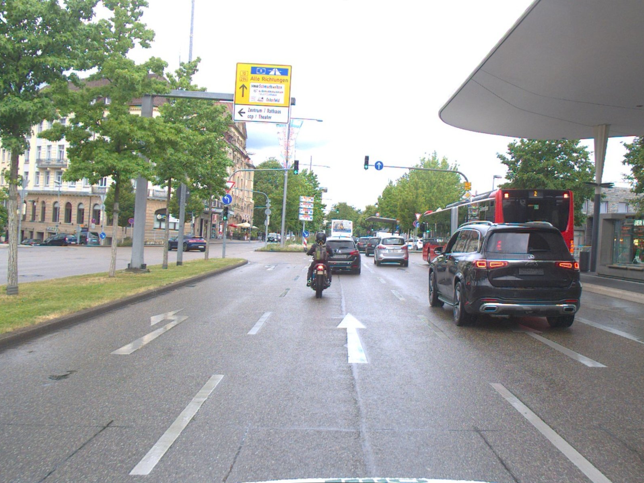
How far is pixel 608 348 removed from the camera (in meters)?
9.39

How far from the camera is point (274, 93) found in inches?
852

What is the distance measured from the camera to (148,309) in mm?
13180

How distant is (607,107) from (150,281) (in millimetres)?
20492

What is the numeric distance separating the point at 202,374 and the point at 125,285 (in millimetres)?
11100

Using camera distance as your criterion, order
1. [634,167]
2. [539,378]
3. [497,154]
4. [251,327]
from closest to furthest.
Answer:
[539,378]
[251,327]
[634,167]
[497,154]

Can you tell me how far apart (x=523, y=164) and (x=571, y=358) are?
48037 mm

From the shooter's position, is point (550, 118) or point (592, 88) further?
point (550, 118)

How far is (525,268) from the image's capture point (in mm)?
10360

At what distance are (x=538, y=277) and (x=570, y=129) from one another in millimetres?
25428

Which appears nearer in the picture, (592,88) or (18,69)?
(18,69)

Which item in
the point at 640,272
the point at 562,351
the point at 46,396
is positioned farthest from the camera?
the point at 640,272

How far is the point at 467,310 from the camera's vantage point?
1112 centimetres

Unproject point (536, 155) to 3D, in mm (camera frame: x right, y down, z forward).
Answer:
(17889, -6847, 53592)

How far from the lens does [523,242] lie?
410 inches

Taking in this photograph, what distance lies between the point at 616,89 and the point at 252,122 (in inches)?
554

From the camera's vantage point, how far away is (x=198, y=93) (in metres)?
24.7

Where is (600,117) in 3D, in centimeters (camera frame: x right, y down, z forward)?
(1304, -552, 2997)

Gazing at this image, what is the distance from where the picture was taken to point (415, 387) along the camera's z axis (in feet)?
22.6

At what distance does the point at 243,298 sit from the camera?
15796mm

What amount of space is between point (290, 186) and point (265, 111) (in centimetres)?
4313

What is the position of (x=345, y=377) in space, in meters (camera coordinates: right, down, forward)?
(0.26, 1.45, 7.30)
